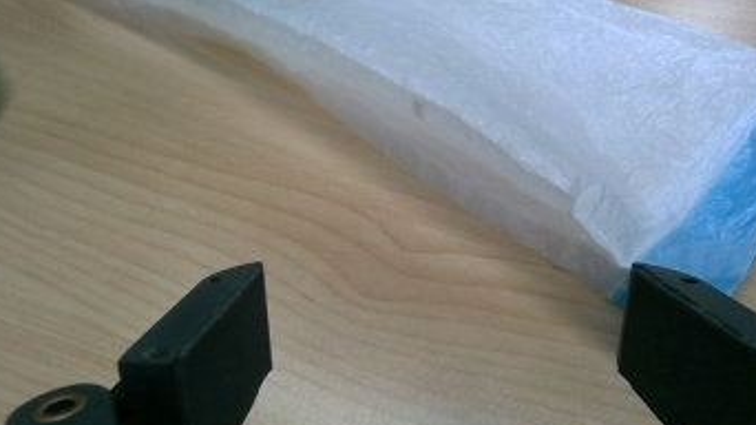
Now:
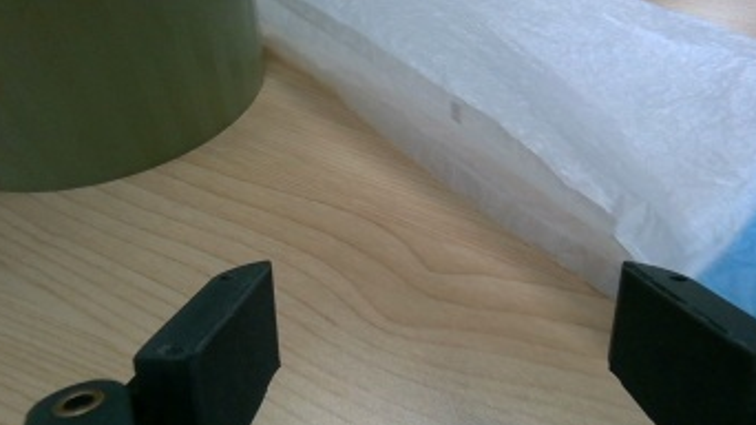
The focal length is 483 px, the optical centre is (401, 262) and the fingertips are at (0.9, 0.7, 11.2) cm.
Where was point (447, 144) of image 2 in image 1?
[413, 138]
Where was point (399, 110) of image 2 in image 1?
[365, 108]
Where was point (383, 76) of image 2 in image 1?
[348, 79]
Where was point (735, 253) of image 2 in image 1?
[687, 228]
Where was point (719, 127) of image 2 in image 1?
[673, 112]
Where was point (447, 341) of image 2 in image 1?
[419, 314]
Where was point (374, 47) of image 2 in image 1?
[337, 54]
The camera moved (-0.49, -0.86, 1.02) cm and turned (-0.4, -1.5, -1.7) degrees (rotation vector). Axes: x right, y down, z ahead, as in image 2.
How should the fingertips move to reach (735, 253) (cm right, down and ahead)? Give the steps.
Same point in image 1: (687, 228)
Lens distortion: small
Without the rotation = (687, 228) rotated by (0.4, 1.5, 1.7) degrees = (705, 233)
Shift in x = 705 - 735 = -30 px
Pixels from centre = 705 - 401 = 304 px
Depth = (focal length × move right - pixels from centre × move ahead) / shift = (483 × (-0.49) - 304 × 1.02) / (-30) = (-236.67 - 310.08) / (-30) = -546.75 / (-30) = 18.2 cm
Right of the camera = (x - centre x) × depth / focal length = (735 - 401) × 18.2 / 483 = 12.6 cm
Down from the camera = (y - centre y) × depth / focal length = (253 - 262) × 18.2 / 483 = -0.3 cm
Offset = (right, down, depth) - fingertips = (12.6, -0.3, 18.2) - (0.9, 0.7, 11.2) = (11.7, -1.0, 7.0) cm
Between the fingers? no
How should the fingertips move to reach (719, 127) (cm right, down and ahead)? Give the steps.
Same point in image 1: (673, 112)
Lens distortion: small
Without the rotation = (673, 112) rotated by (0.4, 1.5, 1.7) degrees = (695, 114)
Shift in x = 695 - 719 = -24 px
Pixels from centre = 695 - 401 = 294 px
Depth = (focal length × move right - pixels from centre × move ahead) / shift = (483 × (-0.49) - 294 × 1.02) / (-24) = (-236.67 - 299.88) / (-24) = -536.55 / (-24) = 22.4 cm
Right of the camera ≈ 14.9 cm
Down from the camera ≈ -6.4 cm
Offset = (right, down, depth) - fingertips = (14.9, -6.4, 22.4) - (0.9, 0.7, 11.2) = (14.0, -7.1, 11.2) cm
Between the fingers? no
